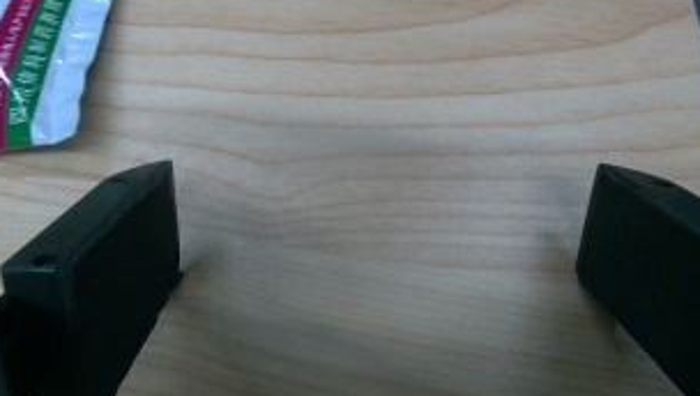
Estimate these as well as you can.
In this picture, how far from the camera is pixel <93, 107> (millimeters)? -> 120 millimeters, roughly.
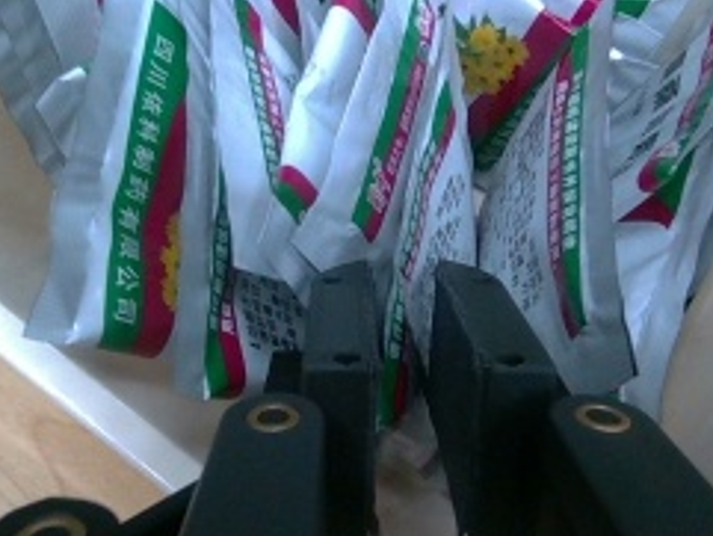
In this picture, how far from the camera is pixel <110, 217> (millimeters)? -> 95 millimeters, roughly.
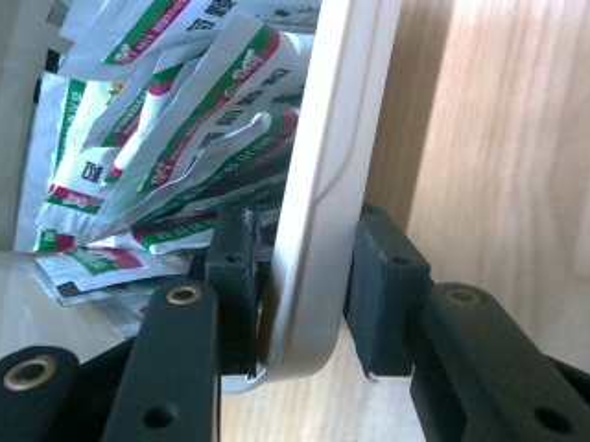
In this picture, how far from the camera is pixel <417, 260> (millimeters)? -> 77 millimeters, roughly.
